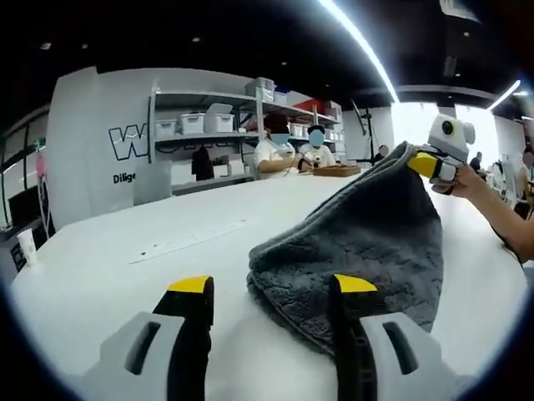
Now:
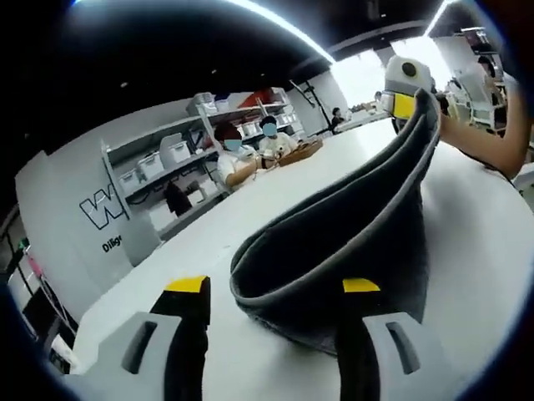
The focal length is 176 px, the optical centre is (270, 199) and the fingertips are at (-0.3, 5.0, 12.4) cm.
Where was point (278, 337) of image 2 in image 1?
[281, 324]
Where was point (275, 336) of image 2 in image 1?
[277, 323]
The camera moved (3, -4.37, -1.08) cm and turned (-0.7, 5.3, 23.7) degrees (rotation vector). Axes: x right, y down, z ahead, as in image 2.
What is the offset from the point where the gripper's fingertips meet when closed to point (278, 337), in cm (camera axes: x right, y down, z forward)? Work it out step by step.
Match in image 1: (281, 324)
Lens distortion: too large to triangulate
Depth ≈ 13.9 cm
Right of the camera ≈ 0.8 cm
Down from the camera ≈ 13.9 cm
Offset = (right, down, depth) - fingertips = (0.8, 13.9, 13.9) - (-0.3, 5.0, 12.4) = (1.1, 8.9, 1.5) cm
Is that point where the fingertips would close? no
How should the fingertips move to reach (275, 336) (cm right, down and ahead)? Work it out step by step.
Match in image 1: (277, 323)
Lens distortion: too large to triangulate
Depth ≈ 14.1 cm
Right of the camera ≈ 0.6 cm
Down from the camera ≈ 14.0 cm
Offset = (right, down, depth) - fingertips = (0.6, 14.0, 14.1) - (-0.3, 5.0, 12.4) = (0.9, 9.0, 1.7) cm
Is that point where the fingertips would close? no
